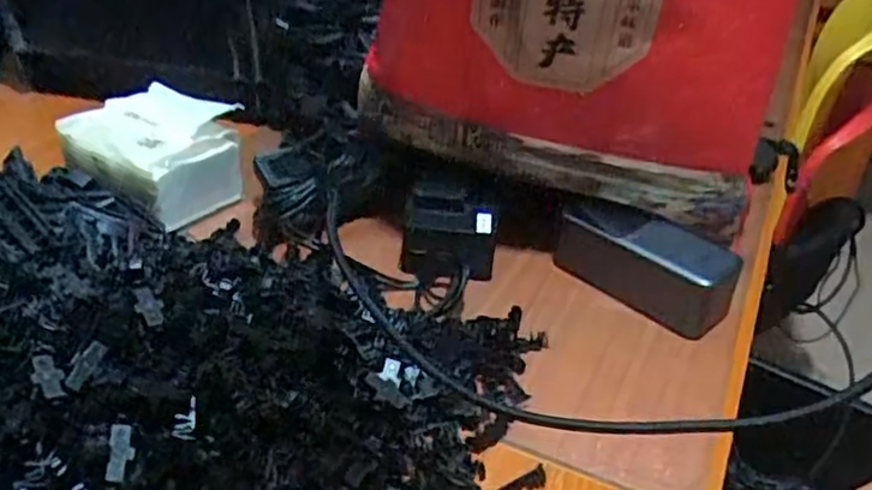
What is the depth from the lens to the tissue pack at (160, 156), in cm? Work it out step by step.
Edges: (62, 150), (241, 150)
Actual span across the line of sight ≈ 15.4 cm
Apparent span = 241 - 62 = 179 px
Focal length ≈ 740 px
Distance from the camera = focal length × actual span / apparent span = 740 × 15.4 / 179 = 63.7 cm
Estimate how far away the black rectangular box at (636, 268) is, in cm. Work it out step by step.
Edges: (559, 226), (731, 304)
Actual span across the line of sight ≈ 14.2 cm
Apparent span = √((731 - 559)² + (304 - 226)²) = 189 px
Distance from the camera = focal length × actual span / apparent span = 740 × 14.2 / 189 = 55.6 cm
